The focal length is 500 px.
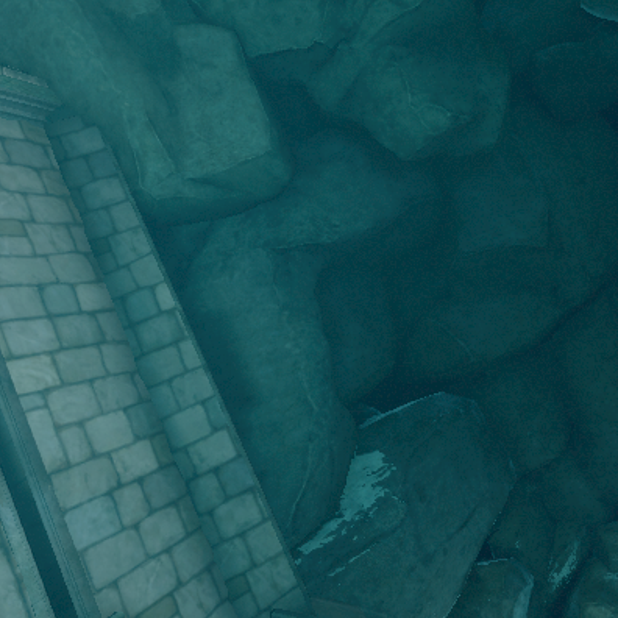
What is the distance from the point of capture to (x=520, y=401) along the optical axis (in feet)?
35.0

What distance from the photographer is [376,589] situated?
7.81 meters

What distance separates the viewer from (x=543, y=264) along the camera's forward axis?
9.70 meters

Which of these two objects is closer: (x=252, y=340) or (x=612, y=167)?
(x=252, y=340)

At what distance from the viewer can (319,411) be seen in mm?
6335

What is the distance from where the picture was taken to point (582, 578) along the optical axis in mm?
10296

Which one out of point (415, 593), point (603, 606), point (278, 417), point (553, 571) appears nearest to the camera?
point (278, 417)

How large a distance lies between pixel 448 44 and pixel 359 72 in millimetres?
1325

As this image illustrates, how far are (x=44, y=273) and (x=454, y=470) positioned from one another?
8.00 m

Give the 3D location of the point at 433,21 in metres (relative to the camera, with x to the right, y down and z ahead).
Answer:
(1.55, -3.53, 6.10)

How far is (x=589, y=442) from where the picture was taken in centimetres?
1073

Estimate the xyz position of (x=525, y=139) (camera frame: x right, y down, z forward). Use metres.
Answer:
(4.22, -3.28, 9.44)

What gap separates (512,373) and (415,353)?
220cm

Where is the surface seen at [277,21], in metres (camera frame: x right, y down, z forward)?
(-0.35, -3.34, 5.92)

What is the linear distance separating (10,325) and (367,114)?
4.89m

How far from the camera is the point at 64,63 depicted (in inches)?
222

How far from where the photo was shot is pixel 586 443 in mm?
10809

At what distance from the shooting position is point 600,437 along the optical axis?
1053 cm

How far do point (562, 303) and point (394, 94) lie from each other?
6.13m

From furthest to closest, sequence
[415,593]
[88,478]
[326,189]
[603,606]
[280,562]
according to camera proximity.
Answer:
[603,606], [415,593], [326,189], [280,562], [88,478]

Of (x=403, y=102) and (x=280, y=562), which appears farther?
(x=403, y=102)

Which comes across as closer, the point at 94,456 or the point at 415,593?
the point at 94,456

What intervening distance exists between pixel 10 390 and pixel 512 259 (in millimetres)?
8658
